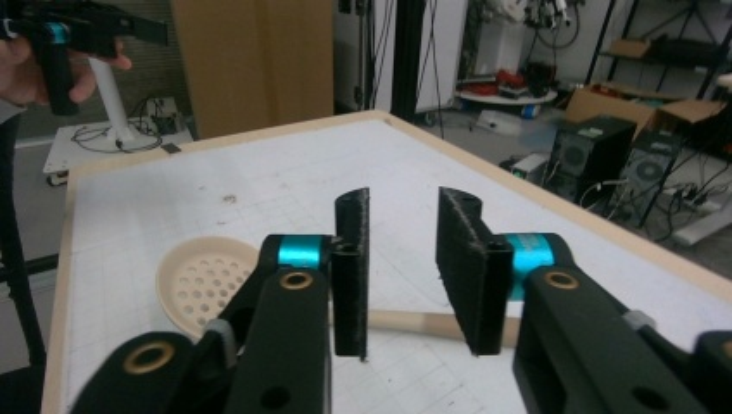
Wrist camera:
- depth of pixel (472, 380): 27 centimetres
- depth of pixel (541, 354): 7 centimetres
- depth of pixel (574, 232): 43 centimetres
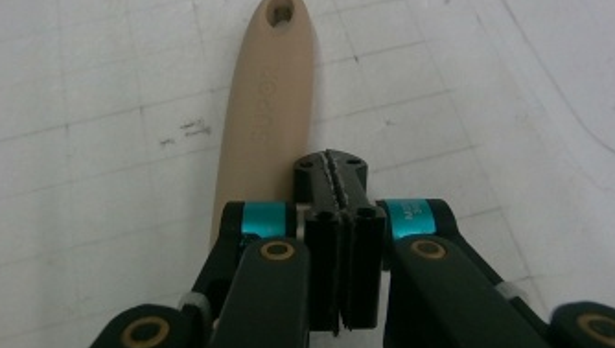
- depth of pixel (542, 43): 13 centimetres
- depth of pixel (220, 46): 13 centimetres
- depth of pixel (72, 126): 12 centimetres
